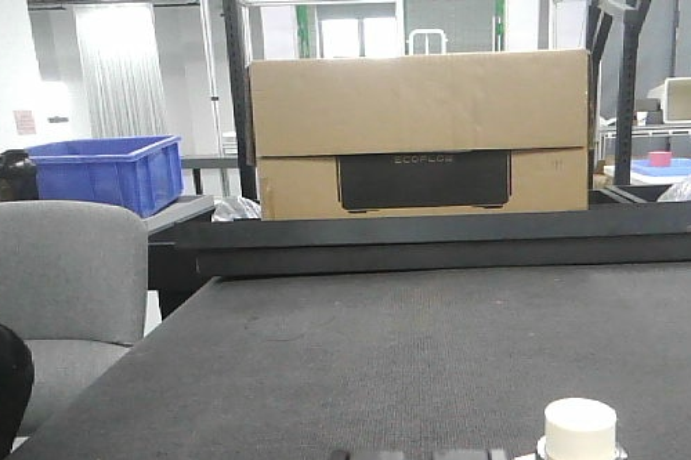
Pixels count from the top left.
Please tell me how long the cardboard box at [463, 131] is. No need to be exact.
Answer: 0.45 m
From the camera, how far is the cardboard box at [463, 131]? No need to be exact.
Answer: 0.92 m
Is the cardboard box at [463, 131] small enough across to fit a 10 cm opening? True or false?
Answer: false
